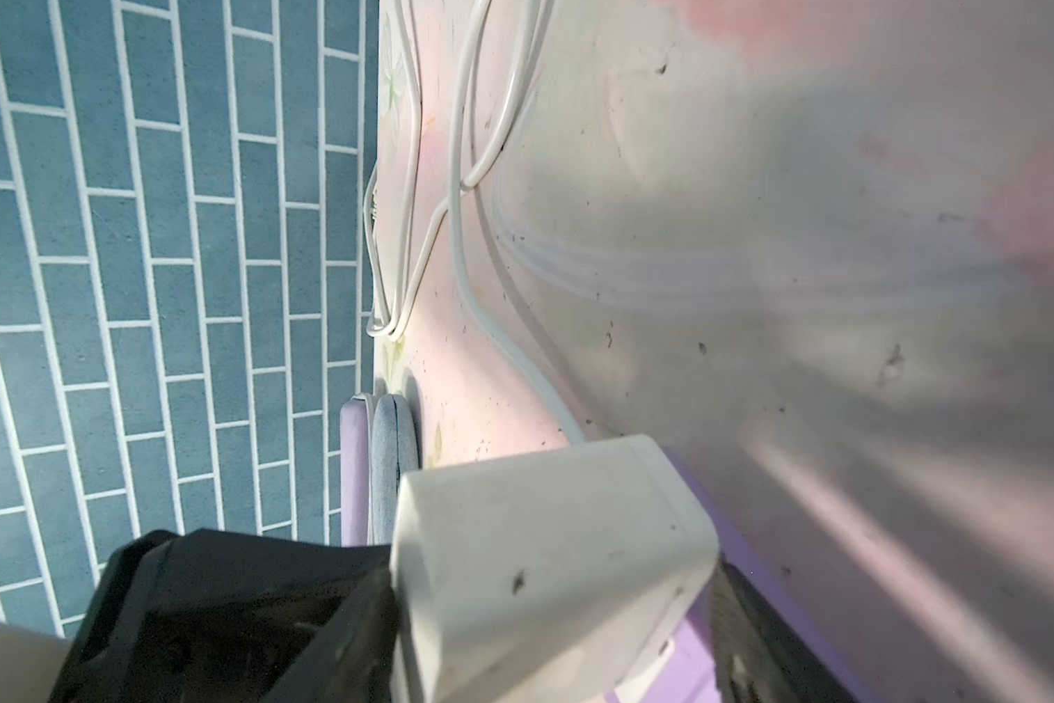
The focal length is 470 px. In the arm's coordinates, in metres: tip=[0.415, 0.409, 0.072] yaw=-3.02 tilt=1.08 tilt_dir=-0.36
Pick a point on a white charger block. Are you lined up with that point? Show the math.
White charger block: pixel (556, 550)
Where the gripper would land if lowered vertically: (730, 519)
Gap right in the picture ≈ 0.016 m (measured in the arm's xy plane; from this camera angle, the point appears left of the landing spot)
Gap up in the picture ≈ 0.016 m (measured in the arm's xy plane; from this camera angle, the point appears below the landing spot)
Picture right, in the arm's axes = (cos(yaw), sin(yaw)) = (cos(-3.02), sin(-3.02)) = (-0.993, -0.121)
Picture up, in the arm's axes = (-sin(yaw), cos(yaw)) = (0.121, -0.993)
Move = gap right × picture right + gap up × picture up = 0.016 × (-0.993, -0.121) + 0.016 × (0.121, -0.993) = (-0.014, -0.018) m
Target = tip + move = (0.415, 0.409) + (-0.014, -0.018) = (0.401, 0.391) m
Distance to move = √((-0.014)² + (-0.018)²) = 0.023 m
Lined up (within 0.02 m)? 0.023 ≥ 0.02, so no
